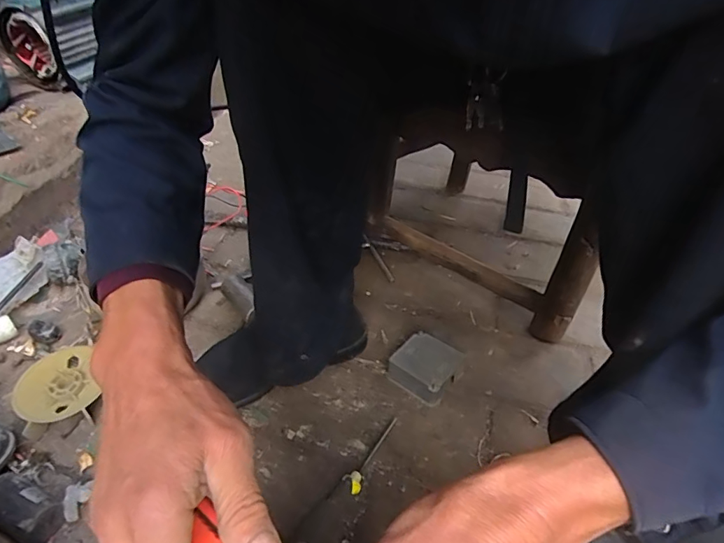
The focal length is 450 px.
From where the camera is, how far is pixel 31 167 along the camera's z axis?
78.3 cm

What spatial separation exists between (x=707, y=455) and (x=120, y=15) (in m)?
0.40

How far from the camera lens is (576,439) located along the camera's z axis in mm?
232

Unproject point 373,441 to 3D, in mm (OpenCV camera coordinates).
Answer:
(13, 197, 523)

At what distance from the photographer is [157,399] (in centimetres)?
23.2

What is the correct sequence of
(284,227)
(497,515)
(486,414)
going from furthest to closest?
(486,414)
(284,227)
(497,515)

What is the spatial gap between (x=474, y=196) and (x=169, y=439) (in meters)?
0.89

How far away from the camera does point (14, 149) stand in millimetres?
788

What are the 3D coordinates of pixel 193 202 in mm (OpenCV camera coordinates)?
(-135, -55, 348)

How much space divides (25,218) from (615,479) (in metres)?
0.93

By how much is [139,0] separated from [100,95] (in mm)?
81

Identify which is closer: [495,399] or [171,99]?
[171,99]

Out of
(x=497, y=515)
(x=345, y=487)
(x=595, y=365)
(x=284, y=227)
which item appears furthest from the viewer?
(x=595, y=365)

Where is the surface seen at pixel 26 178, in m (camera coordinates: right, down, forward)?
(-0.608, -0.169, 0.765)

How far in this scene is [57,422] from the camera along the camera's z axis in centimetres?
50.8

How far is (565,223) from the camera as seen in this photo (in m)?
0.97

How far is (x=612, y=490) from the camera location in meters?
0.21

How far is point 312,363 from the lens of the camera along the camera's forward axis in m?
0.47

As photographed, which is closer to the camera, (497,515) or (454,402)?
(497,515)

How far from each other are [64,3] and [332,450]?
105.3cm

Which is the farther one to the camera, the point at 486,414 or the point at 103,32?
the point at 486,414

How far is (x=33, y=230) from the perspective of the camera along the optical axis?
31.09 inches

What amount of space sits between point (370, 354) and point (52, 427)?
40.5cm
